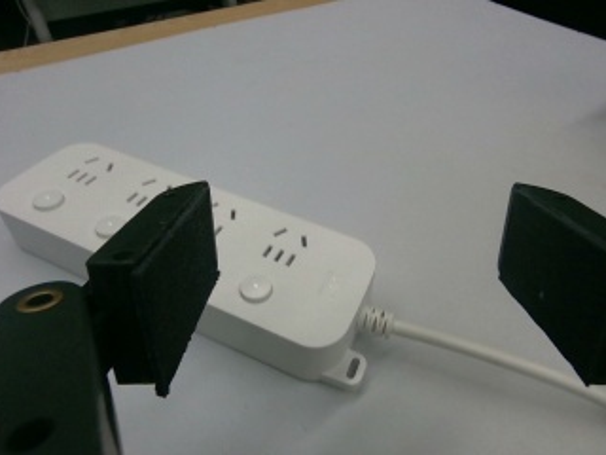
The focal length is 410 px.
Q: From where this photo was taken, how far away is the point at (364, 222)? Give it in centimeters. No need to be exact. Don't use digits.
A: twenty-seven centimetres
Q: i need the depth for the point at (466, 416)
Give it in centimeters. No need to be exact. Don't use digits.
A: eighteen centimetres
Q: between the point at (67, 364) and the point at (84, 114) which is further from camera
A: the point at (84, 114)
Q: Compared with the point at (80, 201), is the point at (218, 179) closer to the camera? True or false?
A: false
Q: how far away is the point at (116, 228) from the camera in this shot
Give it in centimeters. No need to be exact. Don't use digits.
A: twenty-one centimetres
